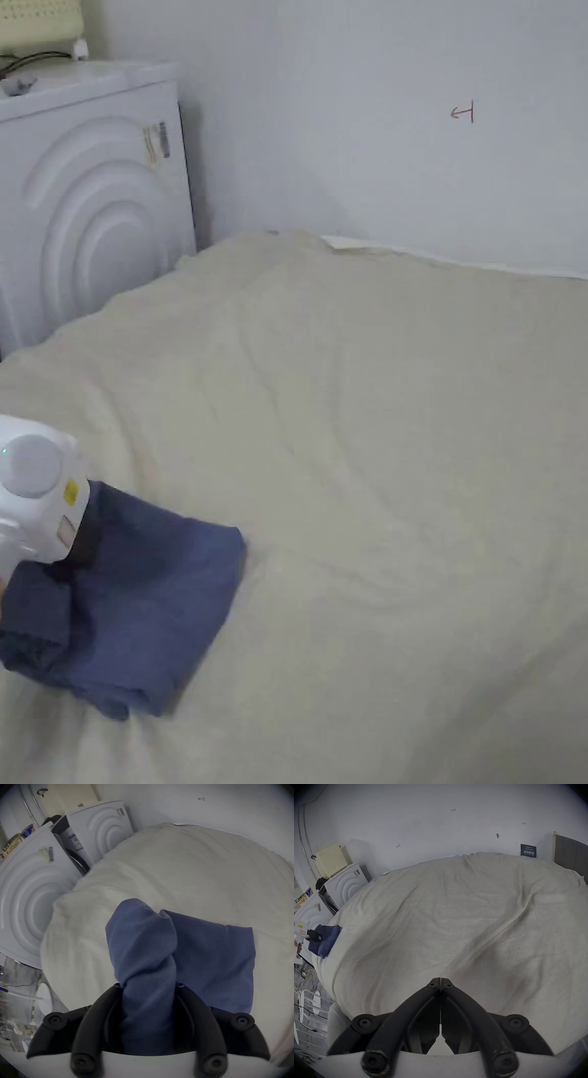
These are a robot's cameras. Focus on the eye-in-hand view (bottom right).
[request] is the point at [502, 853] behind the point at [428, 910] depth-wise
Answer yes or no.
[reply] yes
[request] depth of the point at [430, 1019]
Tell me briefly.
[reply] It's 6.3 cm away.
[request] Camera distance of the point at [423, 867]? Tell me briefly.
[reply] I'd estimate 70.6 cm.
[request] Which is at a greater distance from the camera, the point at [464, 862] or the point at [402, 913]? Tell me briefly.
[reply] It's the point at [464, 862].
[request] What's the depth to the point at [471, 1021]? Tell me briefly.
[reply] Looks like 4.4 cm.
